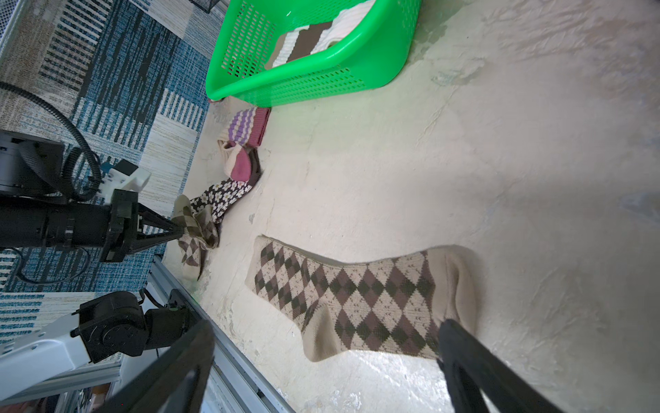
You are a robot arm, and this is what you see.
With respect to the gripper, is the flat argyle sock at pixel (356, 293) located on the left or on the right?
That's right.
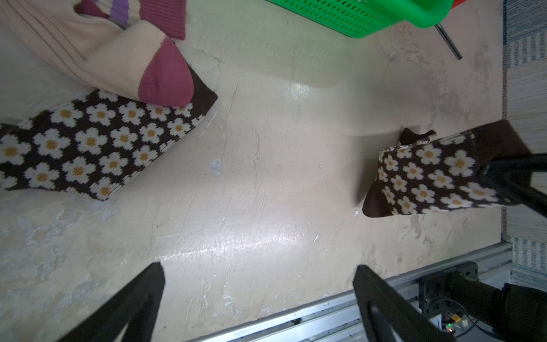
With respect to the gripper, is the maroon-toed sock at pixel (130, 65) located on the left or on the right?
That's left.
